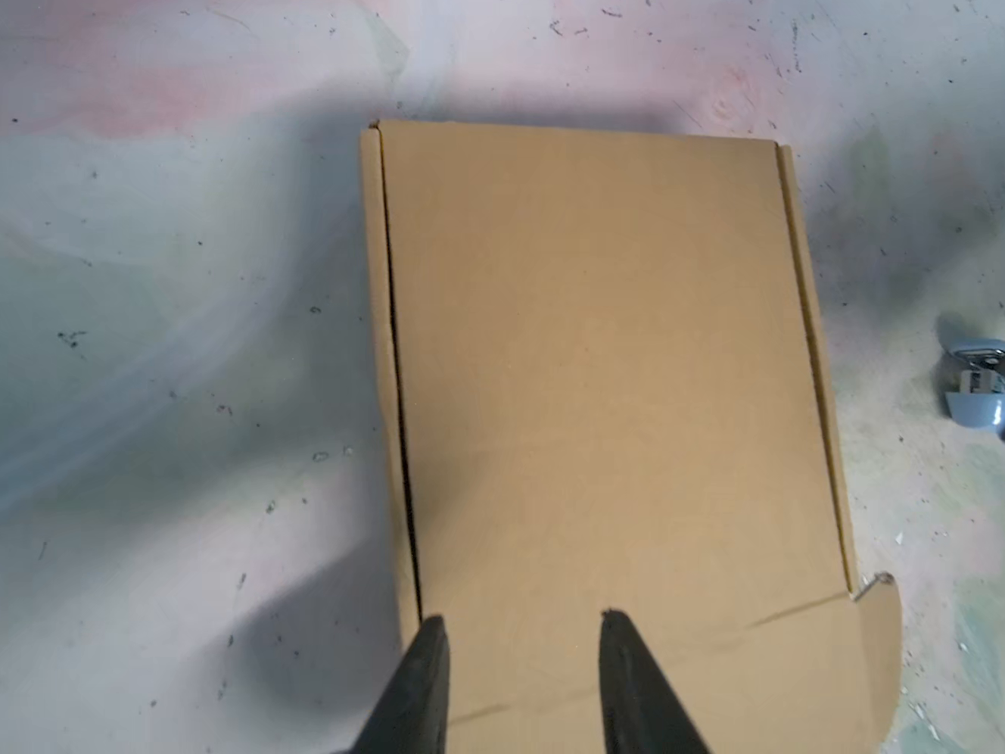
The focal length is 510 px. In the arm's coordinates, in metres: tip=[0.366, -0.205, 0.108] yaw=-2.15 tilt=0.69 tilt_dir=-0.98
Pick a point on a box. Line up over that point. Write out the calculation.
Box: at (609, 402)
Where the gripper would land: (464, 573)
Offset right in the picture ≈ 0.044 m
Offset up in the picture ≈ 0.043 m
Picture right, in the arm's axes = (cos(yaw), sin(yaw)) = (cos(-2.15), sin(-2.15)) = (-0.547, -0.837)
Picture up, in the arm's axes = (-sin(yaw), cos(yaw)) = (0.837, -0.547)
Move = offset right × picture right + offset up × picture up = 0.044 × (-0.547, -0.837) + 0.043 × (0.837, -0.547) = (0.012, -0.060) m
Goal = tip + move = (0.366, -0.205) + (0.012, -0.060) = (0.378, -0.265) m
Length of the move = √(0.012² + (-0.060)²) = 0.061 m
Lined up before moving (within 0.02 m)? 0.061 ≥ 0.02, so no
